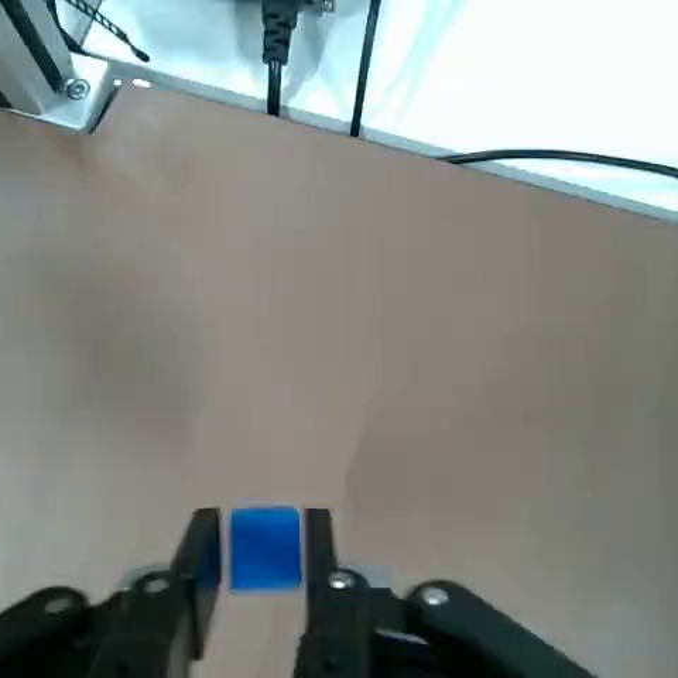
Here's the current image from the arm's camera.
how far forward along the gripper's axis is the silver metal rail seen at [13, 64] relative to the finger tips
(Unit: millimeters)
The along-axis distance from the fingertips to the silver metal rail seen at [13, 64] works out to 96 mm.
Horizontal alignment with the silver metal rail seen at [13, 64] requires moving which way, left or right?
With the gripper as reference, the silver metal rail seen at [13, 64] sits to the left.
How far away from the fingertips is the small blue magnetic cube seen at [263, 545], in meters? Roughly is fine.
The Euclidean distance from the gripper fingertips to the small blue magnetic cube seen at [263, 545] is 0.01 m.
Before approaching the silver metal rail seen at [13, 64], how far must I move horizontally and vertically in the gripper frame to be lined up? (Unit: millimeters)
In the gripper frame, pointing the fingers straight at the silver metal rail seen at [13, 64] calls for a shift of 113 mm to the left and 164 mm up.
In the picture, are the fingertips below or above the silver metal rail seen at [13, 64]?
The fingertips appear below the silver metal rail seen at [13, 64] in the picture.
